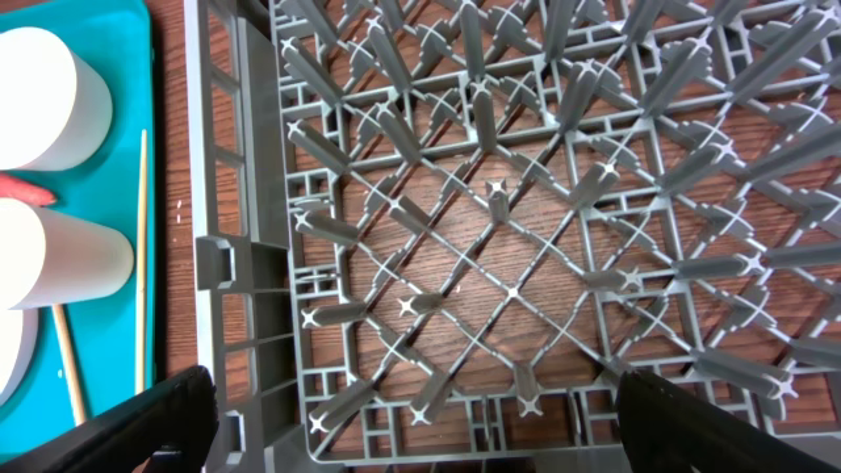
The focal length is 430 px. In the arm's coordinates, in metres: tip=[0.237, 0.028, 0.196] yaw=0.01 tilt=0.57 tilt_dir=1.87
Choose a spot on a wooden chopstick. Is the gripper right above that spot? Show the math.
Wooden chopstick: pixel (66, 342)
Going straight down, the gripper lands at: (470, 320)
Error right in the image ≈ -0.328 m
Error up in the image ≈ -0.027 m
Image right, in the arm's axes = (cos(yaw), sin(yaw)) = (cos(0.01), sin(0.01)) = (1.000, 0.010)
Image up, in the arm's axes = (-sin(yaw), cos(yaw)) = (-0.010, 1.000)
Move = error right × image right + error up × image up = -0.328 × (1.000, 0.010) + (-0.027) × (-0.010, 1.000) = (-0.328, -0.030) m
Target = tip + move = (0.237, 0.028) + (-0.328, -0.030) = (-0.091, -0.002) m
Distance to move = √((-0.328)² + (-0.030)²) = 0.329 m
Lined up (within 0.02 m)? 0.329 ≥ 0.02, so no
